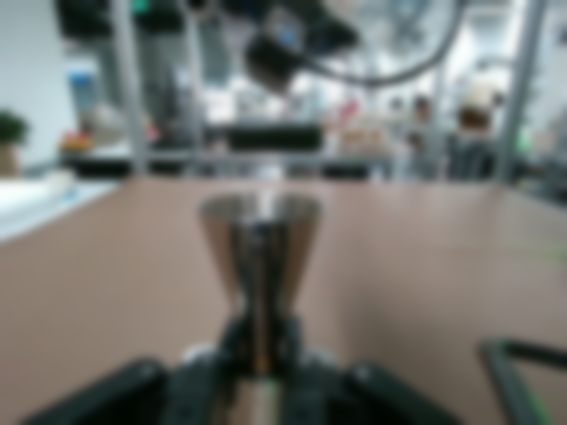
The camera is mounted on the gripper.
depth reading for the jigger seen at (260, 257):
10.3 cm
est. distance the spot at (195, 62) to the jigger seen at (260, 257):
170.2 cm
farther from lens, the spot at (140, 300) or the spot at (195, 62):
the spot at (195, 62)
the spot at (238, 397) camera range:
30.0 cm
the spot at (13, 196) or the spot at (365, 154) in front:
the spot at (13, 196)
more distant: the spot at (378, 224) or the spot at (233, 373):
the spot at (378, 224)
